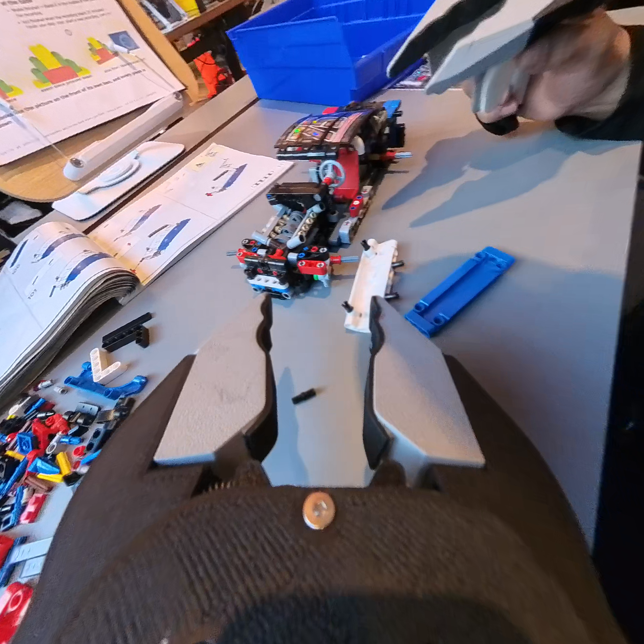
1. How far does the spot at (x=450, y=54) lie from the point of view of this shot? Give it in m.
0.172 m.
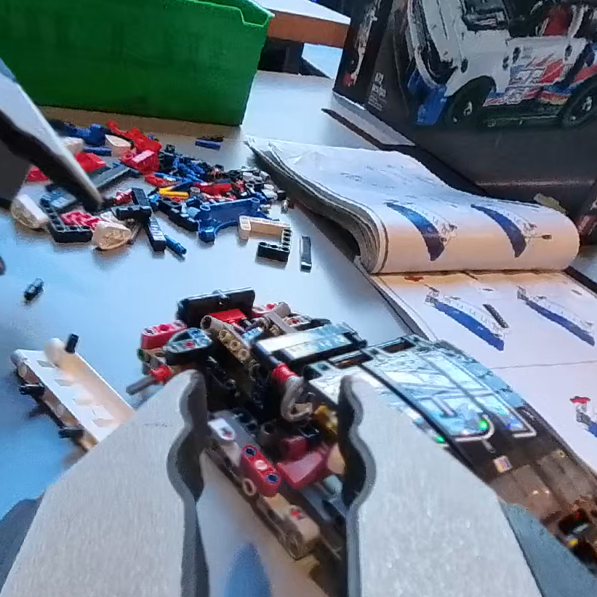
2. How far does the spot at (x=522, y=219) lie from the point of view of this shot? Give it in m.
0.495 m.
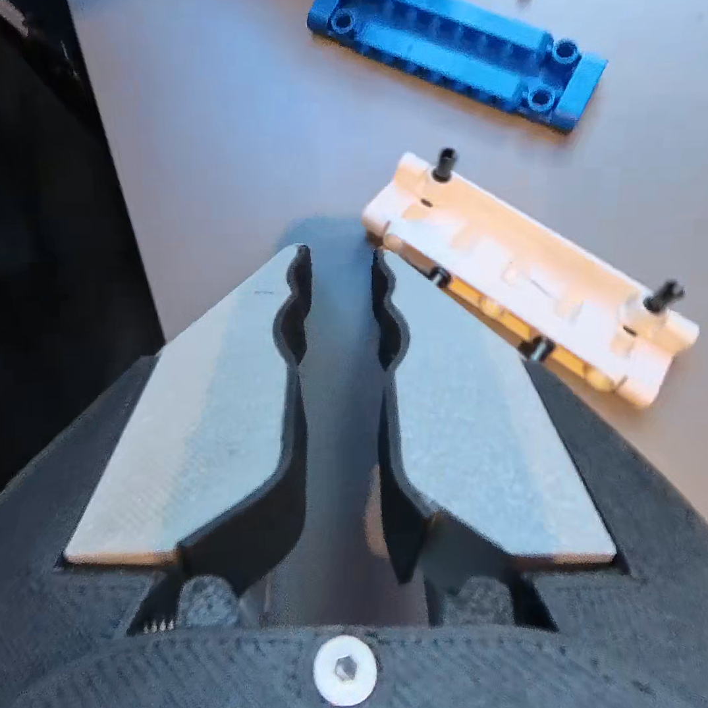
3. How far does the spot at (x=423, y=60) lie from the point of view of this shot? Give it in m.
0.151 m.
